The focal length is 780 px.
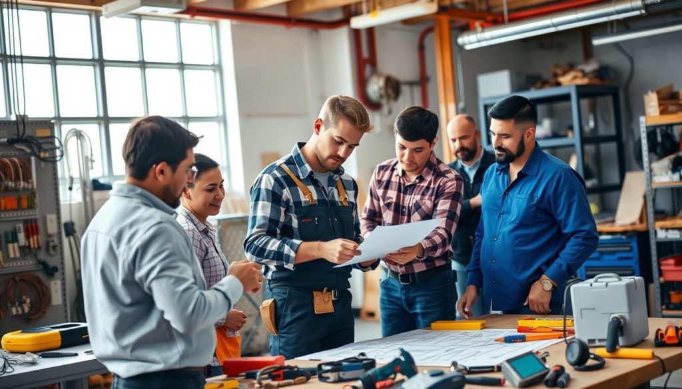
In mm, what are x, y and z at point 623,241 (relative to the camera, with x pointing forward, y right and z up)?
(6980, 2536, -424)

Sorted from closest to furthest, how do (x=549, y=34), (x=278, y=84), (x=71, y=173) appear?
(x=71, y=173) → (x=278, y=84) → (x=549, y=34)

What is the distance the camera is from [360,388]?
2.12 metres

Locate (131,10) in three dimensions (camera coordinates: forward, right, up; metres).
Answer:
(5.25, -1.41, 1.24)

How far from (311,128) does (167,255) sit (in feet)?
21.0

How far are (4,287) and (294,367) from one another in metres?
3.73

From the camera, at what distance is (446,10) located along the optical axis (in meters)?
7.68

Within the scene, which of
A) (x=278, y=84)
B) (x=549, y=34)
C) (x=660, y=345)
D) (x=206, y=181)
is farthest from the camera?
(x=549, y=34)

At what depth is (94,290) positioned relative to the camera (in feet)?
6.66

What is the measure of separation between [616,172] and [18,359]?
714 cm

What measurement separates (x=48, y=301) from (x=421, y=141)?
3437 mm

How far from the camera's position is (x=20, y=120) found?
5520mm

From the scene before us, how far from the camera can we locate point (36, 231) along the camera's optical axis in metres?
5.56

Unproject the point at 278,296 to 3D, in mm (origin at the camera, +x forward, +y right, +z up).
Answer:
(2885, -231, -378)

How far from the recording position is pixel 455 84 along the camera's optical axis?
8.64 meters

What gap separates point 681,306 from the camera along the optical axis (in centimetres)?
654

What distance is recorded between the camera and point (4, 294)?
5355mm

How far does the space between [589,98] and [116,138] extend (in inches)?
201

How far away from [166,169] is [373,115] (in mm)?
6394

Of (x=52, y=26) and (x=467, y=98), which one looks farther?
(x=467, y=98)

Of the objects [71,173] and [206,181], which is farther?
[71,173]

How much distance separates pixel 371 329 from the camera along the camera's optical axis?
7.51 meters

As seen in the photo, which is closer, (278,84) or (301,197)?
(301,197)
